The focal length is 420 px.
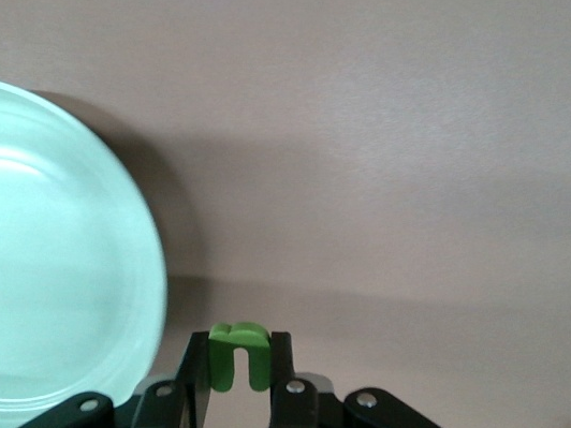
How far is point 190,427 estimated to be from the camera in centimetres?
12.4

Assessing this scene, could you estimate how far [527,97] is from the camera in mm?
212

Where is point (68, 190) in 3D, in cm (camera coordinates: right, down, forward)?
(-11.3, -1.2, 21.1)

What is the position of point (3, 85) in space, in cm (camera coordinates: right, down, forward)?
(-12.8, -5.8, 17.9)

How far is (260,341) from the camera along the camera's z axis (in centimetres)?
14.8

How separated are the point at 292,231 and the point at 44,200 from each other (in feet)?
0.432

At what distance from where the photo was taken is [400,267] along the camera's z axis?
0.226m

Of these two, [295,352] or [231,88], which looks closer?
[231,88]

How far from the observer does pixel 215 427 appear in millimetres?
239

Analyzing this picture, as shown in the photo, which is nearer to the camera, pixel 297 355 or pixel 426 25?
pixel 426 25

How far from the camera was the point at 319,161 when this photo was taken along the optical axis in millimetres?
216

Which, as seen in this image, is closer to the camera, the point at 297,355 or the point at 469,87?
the point at 469,87

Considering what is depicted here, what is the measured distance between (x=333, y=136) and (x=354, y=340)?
0.366 ft

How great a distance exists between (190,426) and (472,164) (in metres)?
0.180

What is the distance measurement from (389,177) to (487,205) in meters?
0.054

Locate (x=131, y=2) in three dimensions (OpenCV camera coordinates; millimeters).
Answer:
(-78, -107, 202)

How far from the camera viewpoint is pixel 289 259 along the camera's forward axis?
0.224 m

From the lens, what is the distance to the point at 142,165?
0.705ft

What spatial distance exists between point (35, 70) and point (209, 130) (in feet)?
0.314

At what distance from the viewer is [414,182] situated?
0.716 feet

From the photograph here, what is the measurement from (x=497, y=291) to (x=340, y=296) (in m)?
0.084
